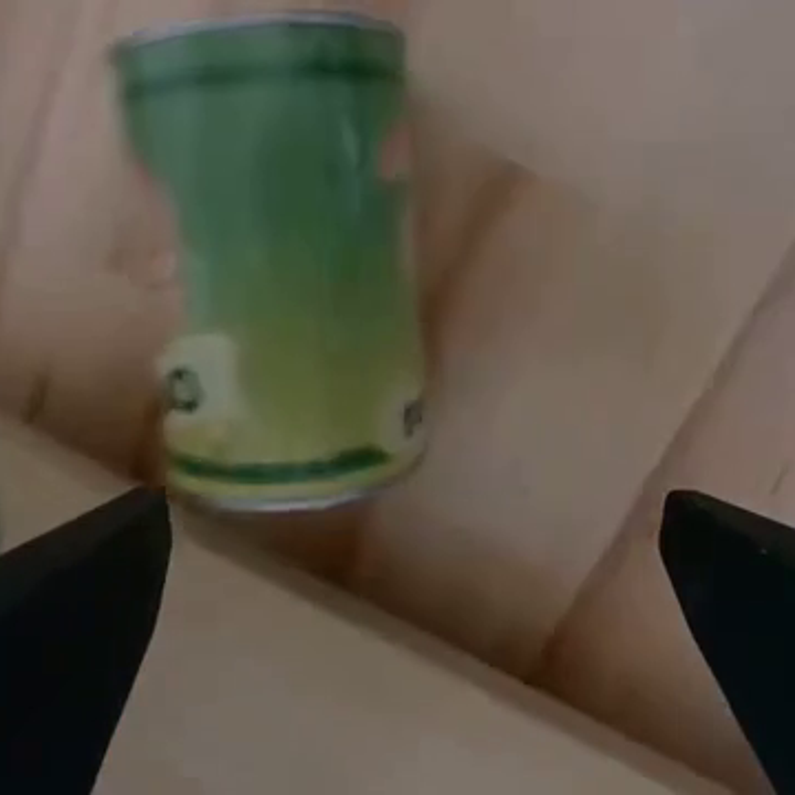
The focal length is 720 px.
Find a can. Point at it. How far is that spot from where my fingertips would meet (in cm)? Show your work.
Where the fingertips would meet: at (431, 529), depth: about 11.0 cm
Can: at (259, 96), depth: about 13.4 cm
Ahead = object depth - fingertip depth = 13.4 - 11.0 = 2.4 cm
Right of the fingertips: about -3.0 cm
Down from the fingertips: about -7.7 cm
Total distance = sqrt(ahead^2 + right^2 + down^2) = sqrt(2.4^2 + (-3.0)^2 + (-7.7)^2) = 8.6 cm
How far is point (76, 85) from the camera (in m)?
0.206
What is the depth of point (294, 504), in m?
0.152
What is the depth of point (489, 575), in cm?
22.5
